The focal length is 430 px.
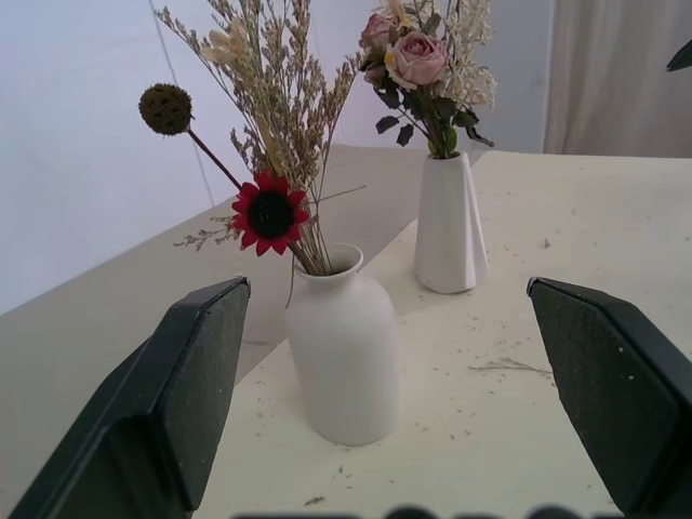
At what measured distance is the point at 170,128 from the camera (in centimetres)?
22.3

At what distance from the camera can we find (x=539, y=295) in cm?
10.1

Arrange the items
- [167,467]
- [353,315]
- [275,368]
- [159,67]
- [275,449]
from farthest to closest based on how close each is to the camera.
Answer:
[159,67], [275,368], [275,449], [353,315], [167,467]

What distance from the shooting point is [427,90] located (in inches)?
14.18

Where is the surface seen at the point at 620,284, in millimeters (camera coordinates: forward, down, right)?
(431, 21, 281)

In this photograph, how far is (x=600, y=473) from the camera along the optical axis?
0.08 m

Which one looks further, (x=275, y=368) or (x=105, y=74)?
(x=105, y=74)

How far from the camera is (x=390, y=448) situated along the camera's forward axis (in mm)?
310

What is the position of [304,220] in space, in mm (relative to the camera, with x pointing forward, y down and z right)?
(238, -25, -23)

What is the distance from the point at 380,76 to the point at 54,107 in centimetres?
48.4

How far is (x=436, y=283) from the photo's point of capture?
1.484 ft

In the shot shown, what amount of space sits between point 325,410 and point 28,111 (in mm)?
564

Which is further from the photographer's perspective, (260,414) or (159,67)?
(159,67)

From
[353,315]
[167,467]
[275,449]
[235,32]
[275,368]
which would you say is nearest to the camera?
[167,467]

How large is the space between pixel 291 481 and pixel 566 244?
1.350 ft

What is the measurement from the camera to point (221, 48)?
0.678ft

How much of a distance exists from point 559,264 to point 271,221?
14.73 inches

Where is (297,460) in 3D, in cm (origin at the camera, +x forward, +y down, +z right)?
(31.2, 14.4, -3.5)

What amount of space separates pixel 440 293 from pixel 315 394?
0.704 ft

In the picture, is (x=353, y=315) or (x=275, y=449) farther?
(x=275, y=449)

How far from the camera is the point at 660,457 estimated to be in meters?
0.06

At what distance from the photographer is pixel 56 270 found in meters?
0.61

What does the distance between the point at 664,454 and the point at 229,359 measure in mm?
78
